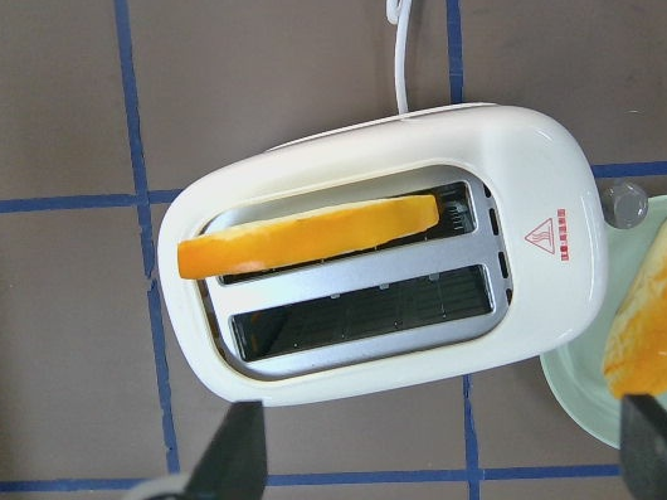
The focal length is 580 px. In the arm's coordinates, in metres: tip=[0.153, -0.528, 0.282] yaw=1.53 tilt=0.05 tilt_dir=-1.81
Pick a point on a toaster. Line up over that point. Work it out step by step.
Toaster: pixel (483, 291)
Where the gripper would land: (433, 276)
Offset right in the image ~ 0.026 m
Offset up in the image ~ -0.003 m
Image right, in the arm's axes = (cos(yaw), sin(yaw)) = (cos(1.53), sin(1.53)) = (0.041, 0.999)
Image up, in the arm's axes = (-sin(yaw), cos(yaw)) = (-0.999, 0.041)
Move = offset right * image right + offset up * image up = 0.026 * (0.041, 0.999) + (-0.003) * (-0.999, 0.041) = (0.004, 0.026) m
Target = tip + move = (0.153, -0.528) + (0.004, 0.026) = (0.157, -0.502) m
Length of the move = sqrt(0.004**2 + 0.026**2) = 0.026 m
Lined up before moving (within 0.02 m)? 0.026 >= 0.02, so no
